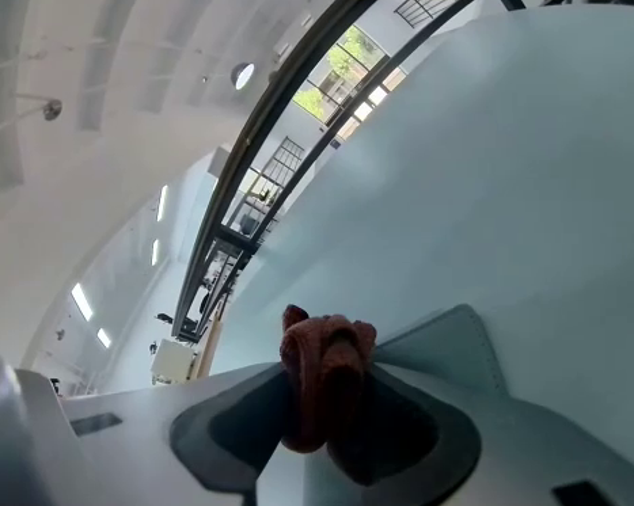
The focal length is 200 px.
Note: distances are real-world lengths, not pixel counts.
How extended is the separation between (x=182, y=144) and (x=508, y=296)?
4.723 metres

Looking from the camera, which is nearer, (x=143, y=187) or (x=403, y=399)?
(x=403, y=399)

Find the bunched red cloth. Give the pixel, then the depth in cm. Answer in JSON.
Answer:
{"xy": [326, 354], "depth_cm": 8.2}

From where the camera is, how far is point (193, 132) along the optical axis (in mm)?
3685

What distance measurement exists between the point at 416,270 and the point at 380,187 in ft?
0.465

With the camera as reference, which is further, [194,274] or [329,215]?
[194,274]

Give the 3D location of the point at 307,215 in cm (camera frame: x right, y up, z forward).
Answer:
(-2.1, 8.6, 45.4)

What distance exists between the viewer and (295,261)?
37.0 cm

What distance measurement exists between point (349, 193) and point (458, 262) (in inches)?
9.08

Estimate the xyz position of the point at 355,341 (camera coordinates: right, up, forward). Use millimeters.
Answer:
(18, -42, 92)

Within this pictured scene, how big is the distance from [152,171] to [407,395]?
12.788 feet

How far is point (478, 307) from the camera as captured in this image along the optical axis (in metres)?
0.089

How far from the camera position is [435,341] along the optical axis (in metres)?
0.097

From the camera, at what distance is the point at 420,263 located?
0.141 metres

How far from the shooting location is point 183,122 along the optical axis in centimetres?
356.8

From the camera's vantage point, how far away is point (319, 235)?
33.5 cm

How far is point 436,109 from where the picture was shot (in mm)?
222

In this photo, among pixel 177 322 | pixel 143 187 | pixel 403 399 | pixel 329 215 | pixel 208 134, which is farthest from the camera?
pixel 208 134
